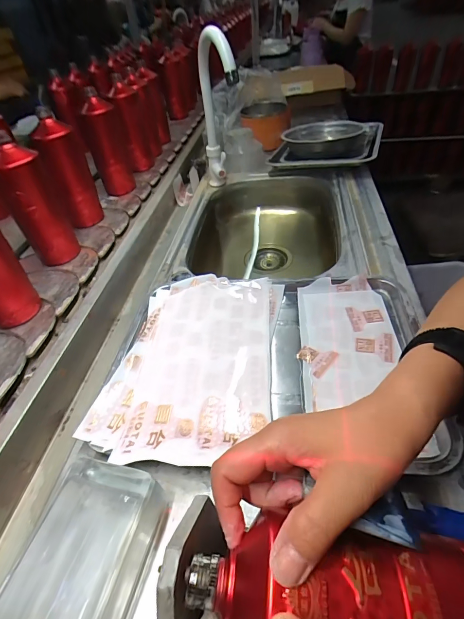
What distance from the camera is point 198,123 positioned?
1171 millimetres

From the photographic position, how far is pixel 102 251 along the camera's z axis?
629 mm

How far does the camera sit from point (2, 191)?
1.810 feet

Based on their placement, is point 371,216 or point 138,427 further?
point 371,216

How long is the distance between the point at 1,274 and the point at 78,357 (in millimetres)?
160

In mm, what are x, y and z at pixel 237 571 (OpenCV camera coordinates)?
(3, 149, 192)

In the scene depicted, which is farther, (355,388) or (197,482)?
(355,388)

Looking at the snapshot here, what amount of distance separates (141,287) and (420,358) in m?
0.495

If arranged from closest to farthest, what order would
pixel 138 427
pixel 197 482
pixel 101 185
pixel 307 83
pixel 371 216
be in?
pixel 197 482, pixel 138 427, pixel 371 216, pixel 101 185, pixel 307 83

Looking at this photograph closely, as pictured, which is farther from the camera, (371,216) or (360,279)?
(371,216)

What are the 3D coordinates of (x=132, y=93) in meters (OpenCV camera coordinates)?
(-0.248, -0.539, 0.842)

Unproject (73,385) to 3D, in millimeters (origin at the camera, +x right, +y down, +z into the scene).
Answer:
(-221, 106, 471)

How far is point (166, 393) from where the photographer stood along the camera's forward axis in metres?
0.411

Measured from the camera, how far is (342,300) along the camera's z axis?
495 millimetres

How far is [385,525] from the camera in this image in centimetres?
17.4

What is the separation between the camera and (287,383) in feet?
1.334

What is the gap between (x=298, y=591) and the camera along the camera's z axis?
0.524 ft

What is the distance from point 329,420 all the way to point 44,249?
23.07 inches

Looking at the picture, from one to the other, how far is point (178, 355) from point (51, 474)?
202mm

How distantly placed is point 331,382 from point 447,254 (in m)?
1.559

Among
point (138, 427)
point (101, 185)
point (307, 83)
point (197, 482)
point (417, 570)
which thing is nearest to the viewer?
point (417, 570)

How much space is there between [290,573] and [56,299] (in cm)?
51.4

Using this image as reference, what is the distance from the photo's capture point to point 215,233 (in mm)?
908
